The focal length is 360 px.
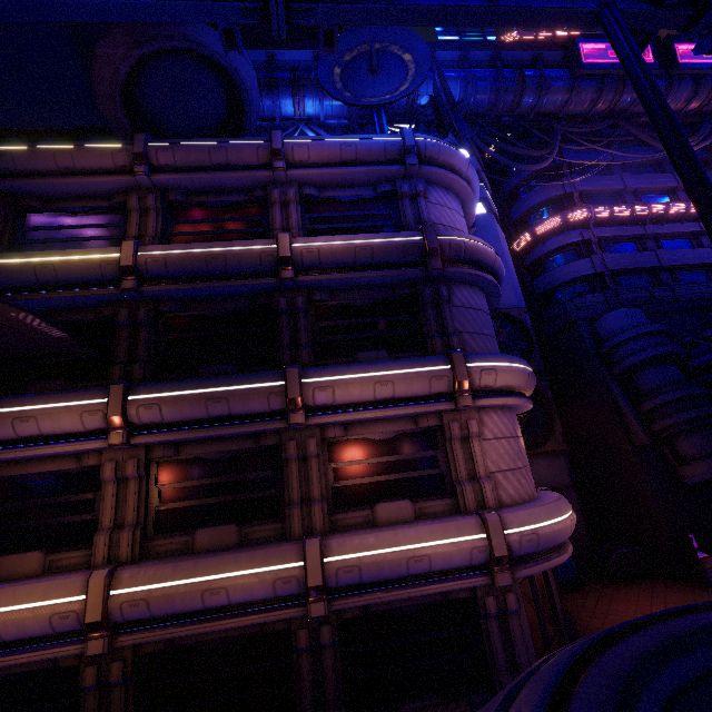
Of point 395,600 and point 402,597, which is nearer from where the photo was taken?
point 402,597

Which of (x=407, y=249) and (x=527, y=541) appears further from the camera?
(x=407, y=249)

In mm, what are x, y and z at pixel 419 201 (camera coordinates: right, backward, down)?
(2497, -13898, -6015)

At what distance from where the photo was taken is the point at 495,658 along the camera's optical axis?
928cm

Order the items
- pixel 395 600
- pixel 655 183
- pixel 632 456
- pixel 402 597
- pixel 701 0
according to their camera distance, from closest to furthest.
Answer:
pixel 701 0, pixel 402 597, pixel 395 600, pixel 632 456, pixel 655 183

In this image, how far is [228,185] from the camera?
13430mm

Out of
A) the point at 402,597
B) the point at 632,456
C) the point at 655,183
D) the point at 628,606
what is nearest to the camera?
the point at 402,597

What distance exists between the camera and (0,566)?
9141 mm

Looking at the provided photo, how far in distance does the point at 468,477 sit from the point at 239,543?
22.5ft

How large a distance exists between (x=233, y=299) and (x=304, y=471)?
20.5ft

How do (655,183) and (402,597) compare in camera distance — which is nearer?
(402,597)

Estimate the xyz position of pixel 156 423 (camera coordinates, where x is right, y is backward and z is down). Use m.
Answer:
(-5.63, -10.03, 1.90)

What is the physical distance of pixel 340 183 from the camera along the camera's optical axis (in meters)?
14.0

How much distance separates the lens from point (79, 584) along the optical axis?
846 cm

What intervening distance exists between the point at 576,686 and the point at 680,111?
140 ft

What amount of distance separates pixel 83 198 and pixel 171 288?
581cm

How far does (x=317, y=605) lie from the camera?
8.69 metres

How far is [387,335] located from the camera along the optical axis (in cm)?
1243

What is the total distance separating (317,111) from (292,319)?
68.4 ft

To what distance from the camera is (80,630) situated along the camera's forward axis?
848 cm

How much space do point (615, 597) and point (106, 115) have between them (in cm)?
2738

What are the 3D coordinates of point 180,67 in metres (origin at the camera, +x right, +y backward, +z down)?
(-6.31, -12.82, -10.40)

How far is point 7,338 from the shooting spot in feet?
27.5
